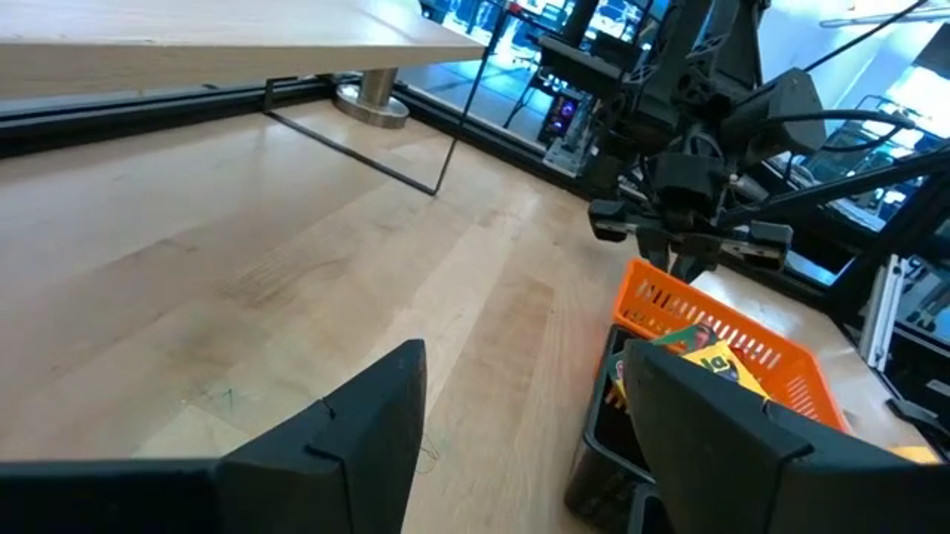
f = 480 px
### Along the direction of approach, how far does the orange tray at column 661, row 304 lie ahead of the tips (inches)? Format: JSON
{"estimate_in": 10.0}

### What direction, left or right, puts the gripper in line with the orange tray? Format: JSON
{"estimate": "right"}

